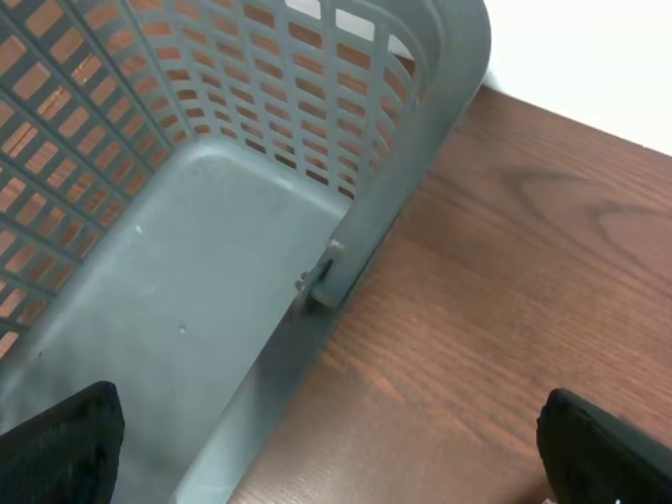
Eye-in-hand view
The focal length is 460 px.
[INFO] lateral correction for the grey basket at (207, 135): left
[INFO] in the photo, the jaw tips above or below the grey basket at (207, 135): below
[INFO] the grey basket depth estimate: 45.9cm
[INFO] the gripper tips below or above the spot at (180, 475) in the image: above
